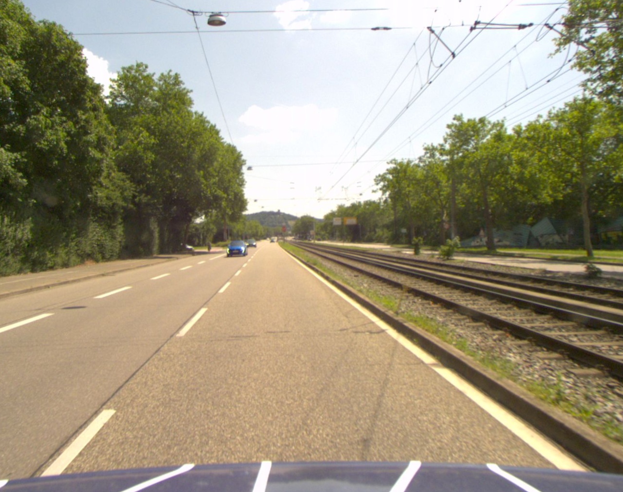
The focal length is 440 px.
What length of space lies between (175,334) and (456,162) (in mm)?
40102

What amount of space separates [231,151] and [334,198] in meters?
15.8

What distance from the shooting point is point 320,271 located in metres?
18.4

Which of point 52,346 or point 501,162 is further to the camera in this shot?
point 501,162

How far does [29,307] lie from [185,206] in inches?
1646

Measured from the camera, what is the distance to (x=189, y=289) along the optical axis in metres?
14.6

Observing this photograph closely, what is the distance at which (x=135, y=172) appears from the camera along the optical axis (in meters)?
36.7

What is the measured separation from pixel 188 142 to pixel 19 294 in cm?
2733

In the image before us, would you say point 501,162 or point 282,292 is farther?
point 501,162

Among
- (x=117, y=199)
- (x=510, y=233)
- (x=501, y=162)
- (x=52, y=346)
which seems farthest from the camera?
(x=510, y=233)

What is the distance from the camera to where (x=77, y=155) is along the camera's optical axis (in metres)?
22.2

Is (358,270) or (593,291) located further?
(358,270)

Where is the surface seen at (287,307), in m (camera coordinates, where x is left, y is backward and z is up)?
(0.66, -10.47, -1.45)

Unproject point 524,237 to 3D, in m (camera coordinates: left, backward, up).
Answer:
(-29.47, -65.76, 1.20)

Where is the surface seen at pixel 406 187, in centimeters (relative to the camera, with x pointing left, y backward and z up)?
(-1254, -6207, 808)

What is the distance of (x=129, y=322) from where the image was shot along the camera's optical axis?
29.5 ft

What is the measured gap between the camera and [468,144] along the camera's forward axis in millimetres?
38990

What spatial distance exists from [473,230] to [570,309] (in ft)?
223

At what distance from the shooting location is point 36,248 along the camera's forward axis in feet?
68.1

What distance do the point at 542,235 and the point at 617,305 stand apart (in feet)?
190

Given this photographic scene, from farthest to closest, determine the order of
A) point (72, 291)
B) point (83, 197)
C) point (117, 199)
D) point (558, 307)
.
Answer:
point (117, 199)
point (83, 197)
point (72, 291)
point (558, 307)

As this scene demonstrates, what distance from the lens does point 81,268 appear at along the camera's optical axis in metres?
24.0

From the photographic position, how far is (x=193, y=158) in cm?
3917
